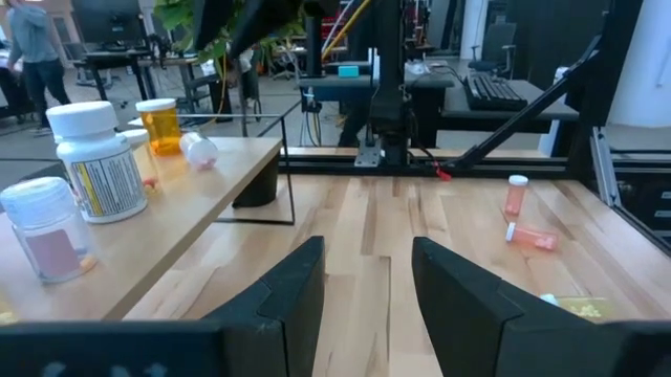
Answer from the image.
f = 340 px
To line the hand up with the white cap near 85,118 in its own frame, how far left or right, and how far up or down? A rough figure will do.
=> 20 centimetres to the left; 2 centimetres up
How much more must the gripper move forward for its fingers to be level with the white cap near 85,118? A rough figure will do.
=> 15 centimetres
